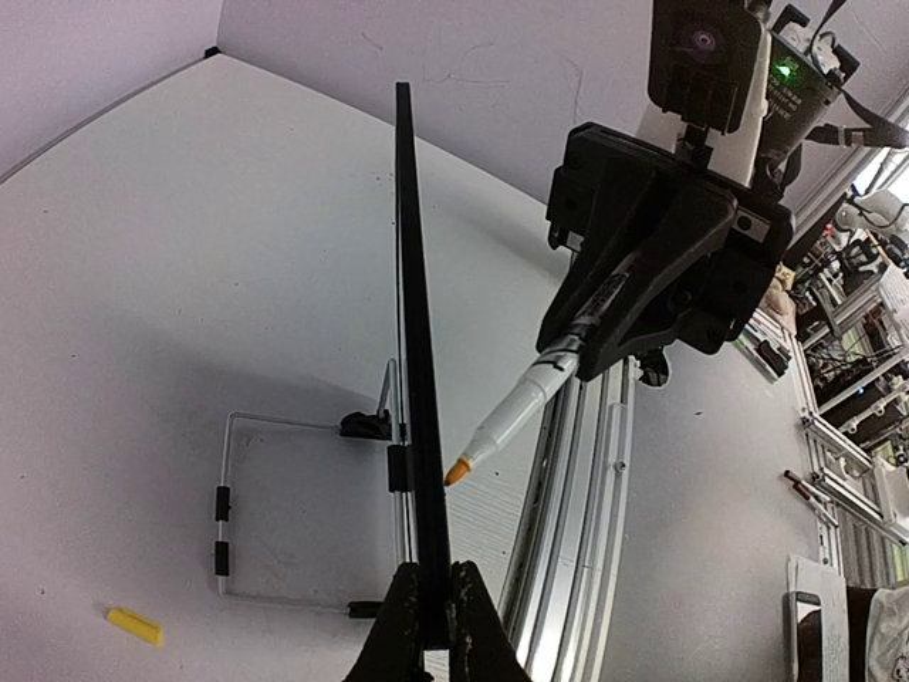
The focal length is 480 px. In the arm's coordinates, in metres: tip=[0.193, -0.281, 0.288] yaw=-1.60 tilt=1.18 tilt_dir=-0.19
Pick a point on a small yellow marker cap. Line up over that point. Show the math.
Small yellow marker cap: pixel (124, 618)
Where the gripper would land: (306, 638)
Offset right in the picture ≈ -0.136 m
Offset up in the picture ≈ -0.014 m (measured in the arm's xy plane; from this camera angle, the point appears above the landing spot)
Picture right, in the arm's axes = (cos(yaw), sin(yaw)) = (cos(-1.60), sin(-1.60)) = (-0.029, -1.000)
Picture up, in the arm's axes = (-sin(yaw), cos(yaw)) = (1.000, -0.029)
Move = offset right * picture right + offset up * picture up = -0.136 * (-0.029, -1.000) + (-0.014) * (1.000, -0.029) = (-0.010, 0.136) m
Target = tip + move = (0.193, -0.281) + (-0.010, 0.136) = (0.183, -0.145) m
Distance to move = sqrt((-0.010)^2 + 0.136^2) = 0.136 m
Lined up before moving (within 0.02 m)? 0.136 >= 0.02, so no
